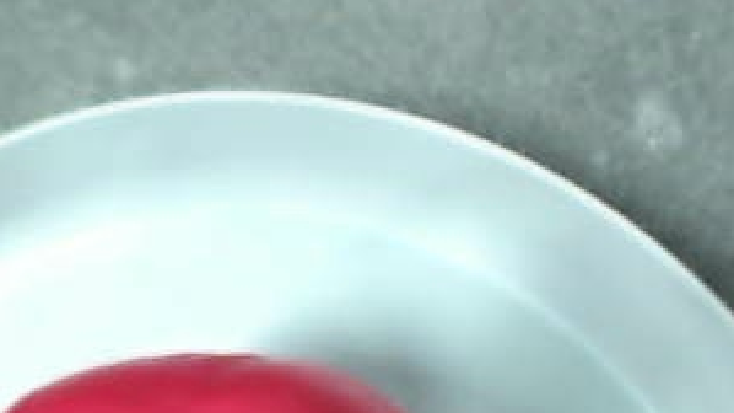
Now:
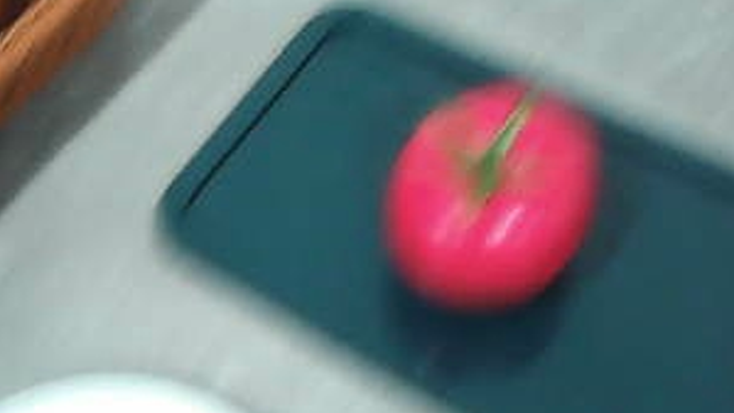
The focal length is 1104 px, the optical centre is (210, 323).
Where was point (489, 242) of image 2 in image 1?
out of view
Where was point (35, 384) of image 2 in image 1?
[171, 41]
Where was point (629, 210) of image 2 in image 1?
out of view
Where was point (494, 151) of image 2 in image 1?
out of view
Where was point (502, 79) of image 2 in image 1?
out of view
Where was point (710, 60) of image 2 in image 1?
out of view
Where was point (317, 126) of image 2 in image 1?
out of view
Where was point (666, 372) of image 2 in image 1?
out of view
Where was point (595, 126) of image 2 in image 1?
out of view
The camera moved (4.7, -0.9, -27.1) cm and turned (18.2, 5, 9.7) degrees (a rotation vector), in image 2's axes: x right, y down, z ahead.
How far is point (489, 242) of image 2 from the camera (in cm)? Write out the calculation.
Match in image 1: out of view, so can't triangulate
Depth by eye ≈ 40.4 cm
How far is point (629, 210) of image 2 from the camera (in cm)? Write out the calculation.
Match in image 1: out of view, so can't triangulate
Depth by eye ≈ 46.6 cm
